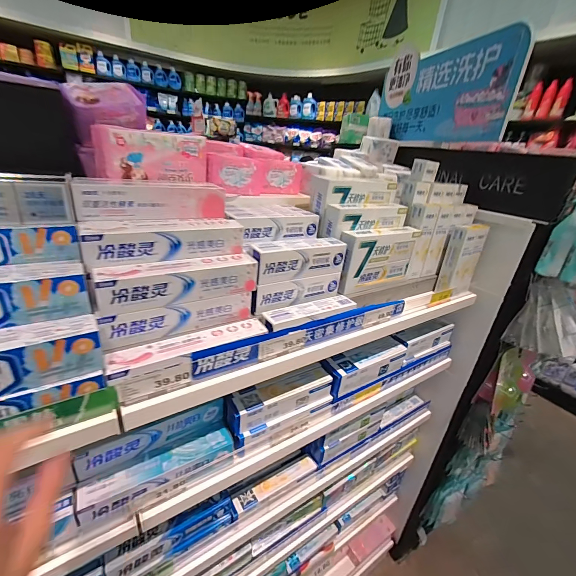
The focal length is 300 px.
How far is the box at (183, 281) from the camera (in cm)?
46.0
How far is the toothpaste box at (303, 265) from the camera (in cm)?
57.1
